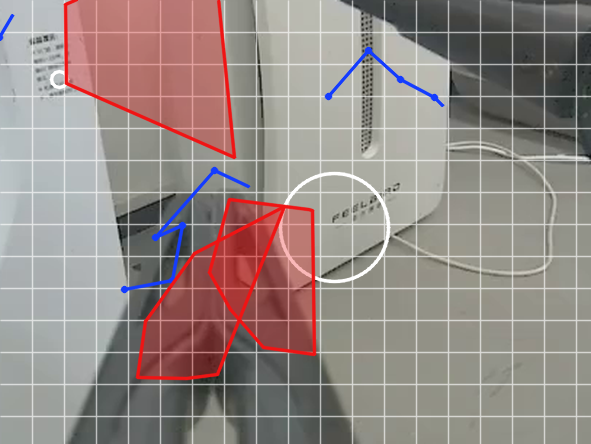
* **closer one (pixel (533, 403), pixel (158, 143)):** pixel (533, 403)
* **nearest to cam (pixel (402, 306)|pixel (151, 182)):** pixel (402, 306)
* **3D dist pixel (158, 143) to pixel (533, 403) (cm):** 68.9
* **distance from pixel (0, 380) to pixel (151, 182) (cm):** 67.5
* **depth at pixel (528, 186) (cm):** 127.3
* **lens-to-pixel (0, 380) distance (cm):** 55.3
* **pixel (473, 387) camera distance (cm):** 86.2
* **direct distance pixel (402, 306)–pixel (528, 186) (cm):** 41.7
